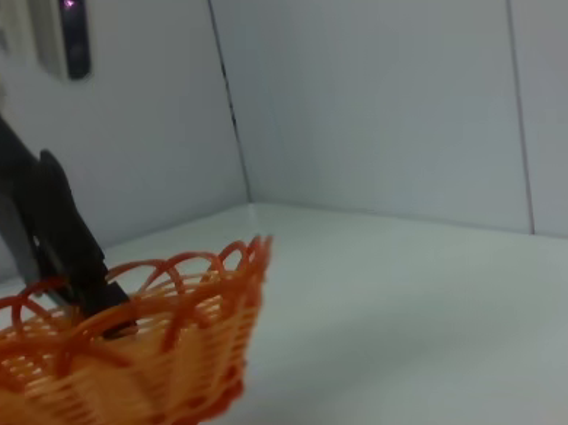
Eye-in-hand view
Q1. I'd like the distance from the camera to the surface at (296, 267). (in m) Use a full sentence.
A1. The surface at (296, 267) has a depth from the camera of 0.699m.

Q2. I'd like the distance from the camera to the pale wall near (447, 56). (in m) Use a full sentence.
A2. The pale wall near (447, 56) has a depth from the camera of 0.676m.

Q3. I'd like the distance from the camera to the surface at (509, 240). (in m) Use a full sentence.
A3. The surface at (509, 240) has a depth from the camera of 0.656m.

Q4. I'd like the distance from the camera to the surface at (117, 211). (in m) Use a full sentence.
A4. The surface at (117, 211) has a depth from the camera of 0.906m.

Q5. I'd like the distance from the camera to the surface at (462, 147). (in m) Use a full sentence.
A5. The surface at (462, 147) has a depth from the camera of 0.692m.

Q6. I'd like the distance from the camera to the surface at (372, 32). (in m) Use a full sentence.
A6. The surface at (372, 32) has a depth from the camera of 0.740m.

